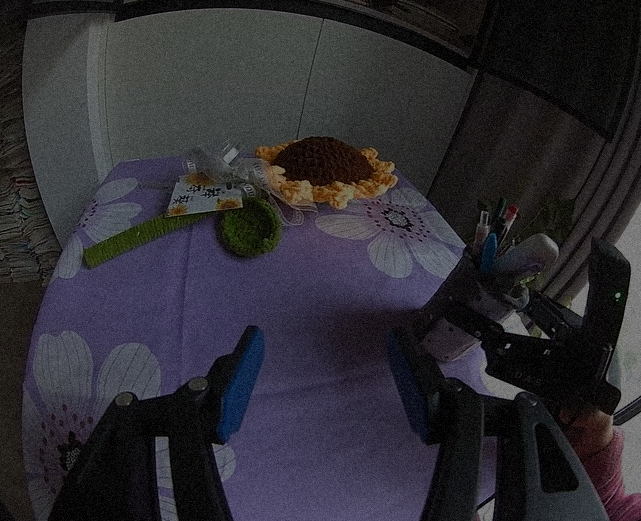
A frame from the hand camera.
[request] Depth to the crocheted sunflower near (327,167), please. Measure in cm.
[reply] about 32.2 cm
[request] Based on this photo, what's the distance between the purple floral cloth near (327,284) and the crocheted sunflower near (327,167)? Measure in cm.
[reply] about 14.9 cm
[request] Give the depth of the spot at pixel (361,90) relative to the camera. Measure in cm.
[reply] about 61.5 cm
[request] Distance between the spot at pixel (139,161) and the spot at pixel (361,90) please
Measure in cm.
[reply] about 56.8 cm
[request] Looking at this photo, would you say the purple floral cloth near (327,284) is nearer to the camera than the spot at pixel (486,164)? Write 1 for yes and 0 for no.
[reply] 1
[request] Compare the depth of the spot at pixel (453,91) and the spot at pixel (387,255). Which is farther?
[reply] the spot at pixel (453,91)
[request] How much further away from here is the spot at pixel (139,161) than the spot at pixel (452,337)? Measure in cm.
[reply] about 18.1 cm
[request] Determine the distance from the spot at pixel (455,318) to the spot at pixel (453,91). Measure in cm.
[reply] about 82.3 cm
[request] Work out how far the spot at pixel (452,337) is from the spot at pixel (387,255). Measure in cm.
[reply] about 14.7 cm
